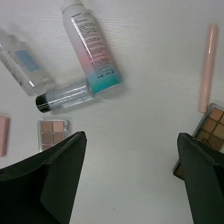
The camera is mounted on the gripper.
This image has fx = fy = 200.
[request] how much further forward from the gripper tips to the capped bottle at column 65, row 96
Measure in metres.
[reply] 0.132 metres
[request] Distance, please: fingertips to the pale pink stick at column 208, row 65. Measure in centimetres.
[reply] 20.9 centimetres
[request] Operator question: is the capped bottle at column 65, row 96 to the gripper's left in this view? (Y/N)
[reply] Y
